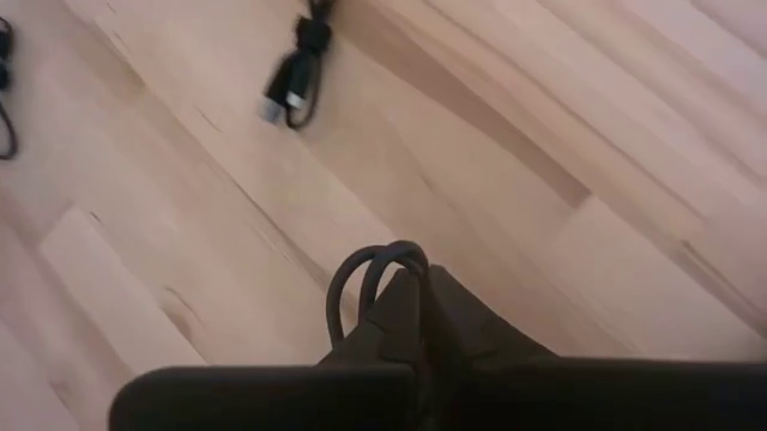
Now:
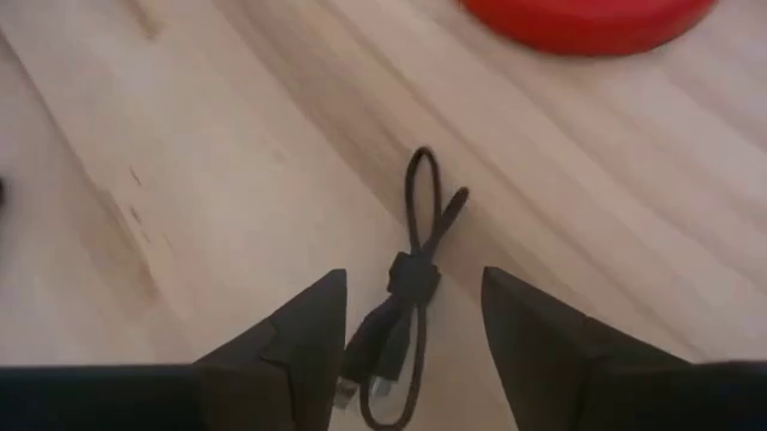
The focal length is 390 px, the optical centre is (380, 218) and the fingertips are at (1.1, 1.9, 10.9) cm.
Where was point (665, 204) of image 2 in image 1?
out of view
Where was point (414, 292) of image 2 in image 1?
[312, 43]
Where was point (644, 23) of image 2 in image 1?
out of view
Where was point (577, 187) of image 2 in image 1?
out of view
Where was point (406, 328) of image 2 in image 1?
[308, 64]
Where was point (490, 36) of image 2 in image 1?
out of view
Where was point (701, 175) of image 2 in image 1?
out of view
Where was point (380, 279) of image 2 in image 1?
[289, 38]
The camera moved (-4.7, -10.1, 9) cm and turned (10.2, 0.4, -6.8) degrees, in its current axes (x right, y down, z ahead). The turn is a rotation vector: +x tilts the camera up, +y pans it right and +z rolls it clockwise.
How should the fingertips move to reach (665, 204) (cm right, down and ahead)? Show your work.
In image 1: out of view, so can't triangulate
Depth by eye: about 17.0 cm
Right of the camera: about 12.6 cm
Down from the camera: about -0.7 cm
From the fingertips = (right, down, depth) - fingertips = (12.6, -0.7, 17.0) - (1.1, 1.9, 10.9) = (11.5, -2.6, 6.1) cm
Between the fingers? no
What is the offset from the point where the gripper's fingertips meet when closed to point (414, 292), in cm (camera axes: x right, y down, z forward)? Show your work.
In image 1: (312, 43)
Lens distortion: small
Without the rotation = (312, 43) rotated by (-10.2, -0.4, 6.8) degrees = (329, 114)
Parallax in y = 114 - 292 = -178 px
Pixels from centre = 114 - 218 = -104 px
Depth = (focal length * move down - pixels from centre * move ahead) / parallax = (390 * (-10.1) - (-104) * 9) / (-178) = (-3939 - (-936)) / (-178) = -3003 / (-178) = 16.9 cm
Right of the camera = (x - centre x) * depth / focal length = (414 - 380) * 16.9 / 390 = 1.5 cm
Down from the camera = (y - centre y) * depth / focal length = (292 - 218) * 16.9 / 390 = 3.2 cm
From the fingertips = (right, down, depth) - fingertips = (1.5, 3.2, 16.9) - (1.1, 1.9, 10.9) = (0.4, 1.3, 6.0) cm
Between the fingers? no
